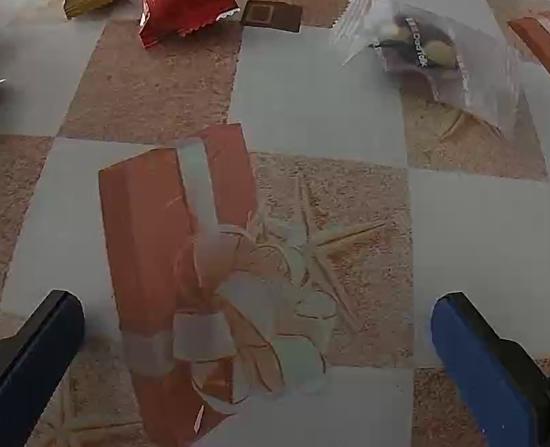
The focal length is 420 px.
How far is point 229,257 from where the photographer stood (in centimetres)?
12.2

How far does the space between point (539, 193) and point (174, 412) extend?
143mm

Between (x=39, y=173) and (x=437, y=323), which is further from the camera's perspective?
(x=39, y=173)

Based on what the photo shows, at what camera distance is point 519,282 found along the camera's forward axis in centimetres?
12.1

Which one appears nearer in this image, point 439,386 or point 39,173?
point 439,386

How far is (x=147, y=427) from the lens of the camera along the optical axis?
10.1cm

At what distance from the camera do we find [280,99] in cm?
14.6

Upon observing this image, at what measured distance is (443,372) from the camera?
10.9 centimetres

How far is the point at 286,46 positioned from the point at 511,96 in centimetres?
9.5

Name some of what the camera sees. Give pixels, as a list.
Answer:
- clear packet [426,58]

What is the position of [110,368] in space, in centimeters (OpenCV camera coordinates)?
(-4.6, 4.2, 10.7)

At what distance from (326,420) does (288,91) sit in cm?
11.2

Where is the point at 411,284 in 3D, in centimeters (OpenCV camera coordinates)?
(4.1, 1.9, 12.1)

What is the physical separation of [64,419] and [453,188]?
0.143 meters

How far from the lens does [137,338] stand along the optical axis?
0.364ft

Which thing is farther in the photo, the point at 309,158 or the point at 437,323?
the point at 309,158

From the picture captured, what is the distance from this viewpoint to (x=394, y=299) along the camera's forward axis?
11.9 centimetres

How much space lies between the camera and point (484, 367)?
8.2 centimetres
